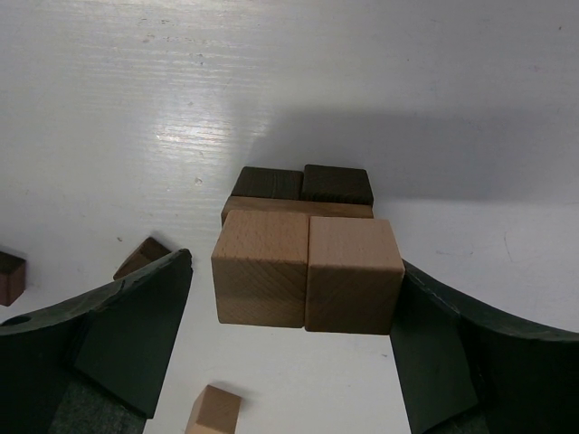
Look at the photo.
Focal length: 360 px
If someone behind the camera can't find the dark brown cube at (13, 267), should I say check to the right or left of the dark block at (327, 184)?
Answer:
Left
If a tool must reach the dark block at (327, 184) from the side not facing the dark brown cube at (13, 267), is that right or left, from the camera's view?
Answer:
Right
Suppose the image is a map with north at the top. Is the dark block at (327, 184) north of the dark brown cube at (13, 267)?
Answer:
Yes
